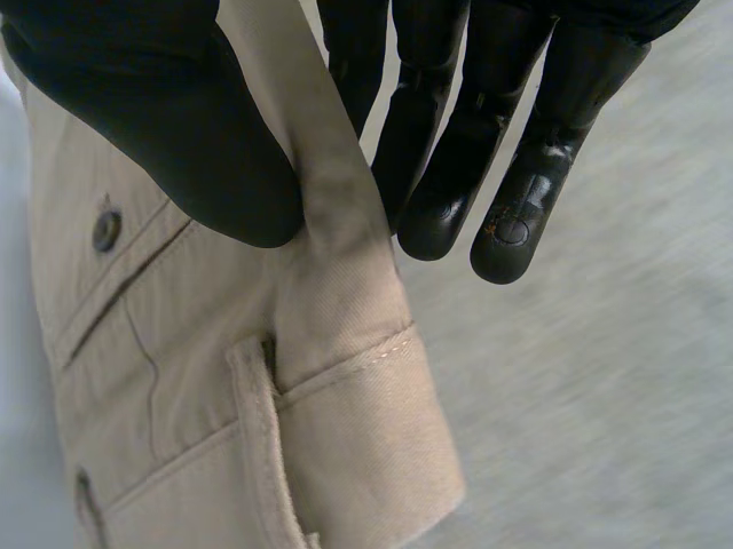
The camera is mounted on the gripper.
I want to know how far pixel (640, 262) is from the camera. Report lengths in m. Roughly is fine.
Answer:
0.36 m.
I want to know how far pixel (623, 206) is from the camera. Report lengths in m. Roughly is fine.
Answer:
0.37 m.
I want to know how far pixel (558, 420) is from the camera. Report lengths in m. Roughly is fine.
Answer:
0.38 m.
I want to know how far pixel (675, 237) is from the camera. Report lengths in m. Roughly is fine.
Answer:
0.35 m.
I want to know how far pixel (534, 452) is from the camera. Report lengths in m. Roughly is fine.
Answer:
0.38 m.
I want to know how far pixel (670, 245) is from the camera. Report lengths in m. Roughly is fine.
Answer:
0.35 m.
